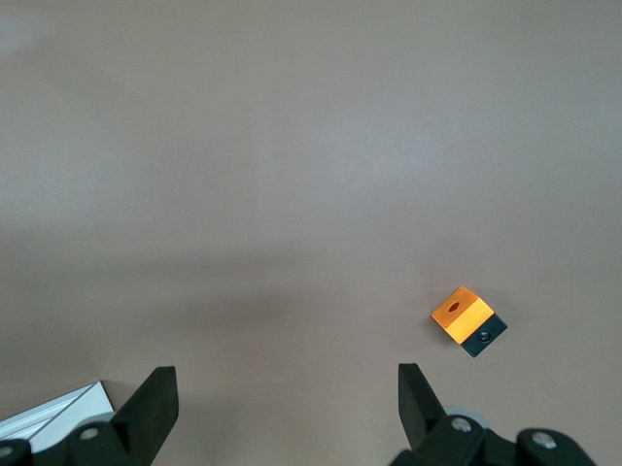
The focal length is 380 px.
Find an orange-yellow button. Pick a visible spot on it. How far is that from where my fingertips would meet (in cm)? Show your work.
Where the fingertips would meet: at (288, 371), depth: about 16.4 cm
Orange-yellow button: at (465, 311), depth: about 55.5 cm
Forward = object depth - fingertip depth = 55.5 - 16.4 = 39.1 cm
Right of the fingertips: about 23.6 cm
Down from the fingertips: about 5.4 cm
Total distance = sqrt(forward^2 + right^2 + down^2) = sqrt(39.1^2 + 23.6^2 + 5.4^2) = 46.0 cm
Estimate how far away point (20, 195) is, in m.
0.628
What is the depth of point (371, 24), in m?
0.585
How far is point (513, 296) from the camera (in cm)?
62.3
